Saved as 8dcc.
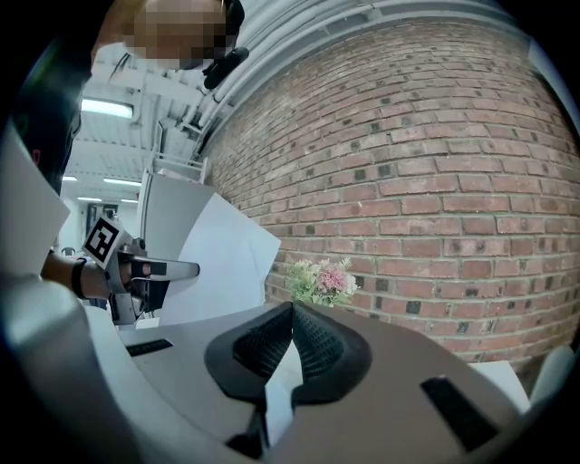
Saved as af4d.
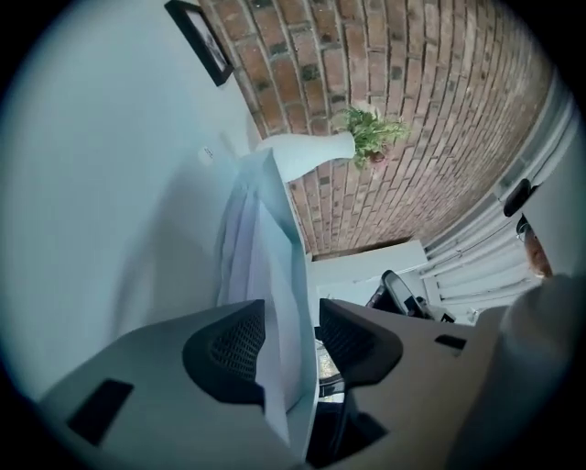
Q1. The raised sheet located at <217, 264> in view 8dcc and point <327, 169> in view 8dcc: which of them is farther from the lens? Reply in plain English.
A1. Of the raised sheet located at <217, 264> in view 8dcc and point <327, 169> in view 8dcc, the one farther from the camera is point <327, 169> in view 8dcc.

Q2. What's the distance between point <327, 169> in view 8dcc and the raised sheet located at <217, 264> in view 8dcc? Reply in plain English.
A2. The actual distance between point <327, 169> in view 8dcc and the raised sheet located at <217, 264> in view 8dcc is close to 19.6 inches.

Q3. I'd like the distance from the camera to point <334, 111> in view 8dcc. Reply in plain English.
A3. Seen from the camera, point <334, 111> in view 8dcc lies at a depth of 19.3 inches.

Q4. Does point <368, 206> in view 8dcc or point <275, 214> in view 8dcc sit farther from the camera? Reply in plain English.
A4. Of the two, point <368, 206> in view 8dcc and point <275, 214> in view 8dcc, the farther is point <275, 214> in view 8dcc.

